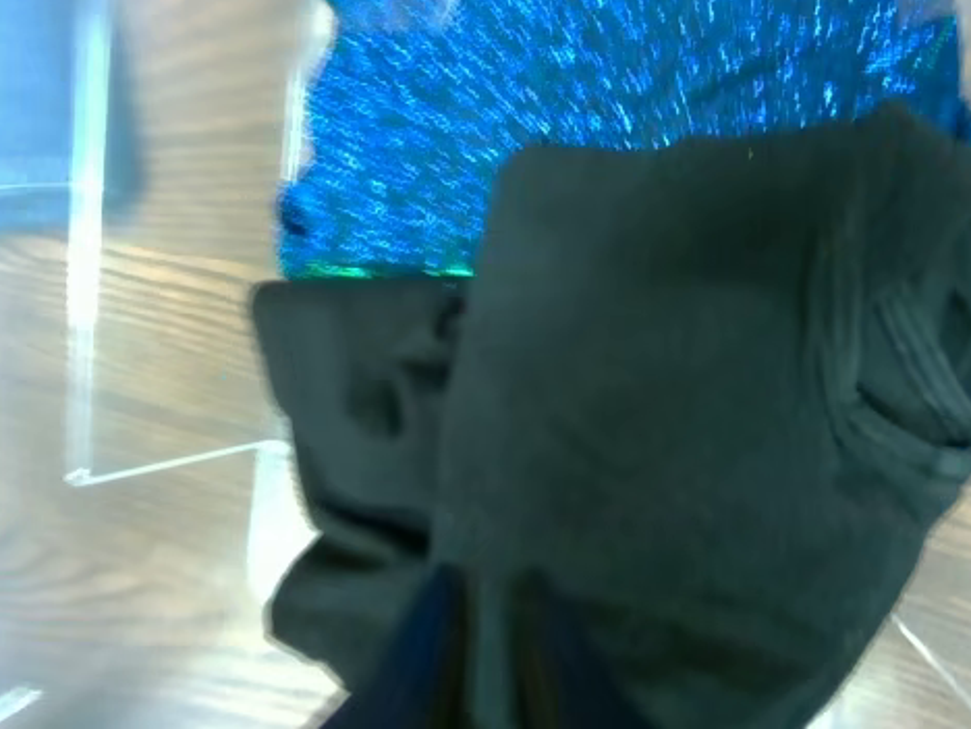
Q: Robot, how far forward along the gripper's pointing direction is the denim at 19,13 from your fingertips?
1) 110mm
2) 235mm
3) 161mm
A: 2)
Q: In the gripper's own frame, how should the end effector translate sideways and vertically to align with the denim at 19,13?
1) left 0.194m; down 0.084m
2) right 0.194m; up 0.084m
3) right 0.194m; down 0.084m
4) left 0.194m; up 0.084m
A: 4)
